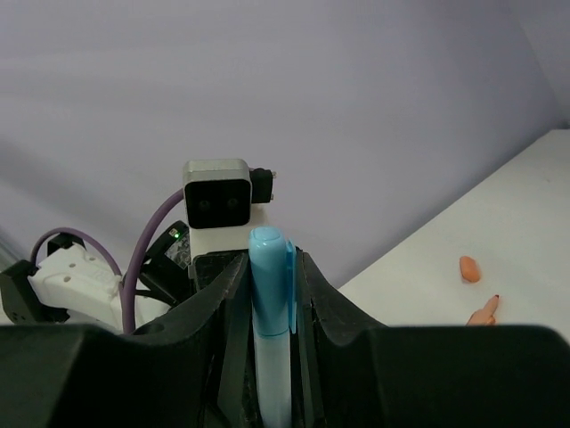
**Point (537, 266) vs point (272, 224): is the first one nearer the camera? (yes/no)**
yes

**Find the depth of point (335, 243). Roughly is fine.**
about 29 in

**Point (354, 85) is how far from the camera? Roughly is fine.**
about 26 in

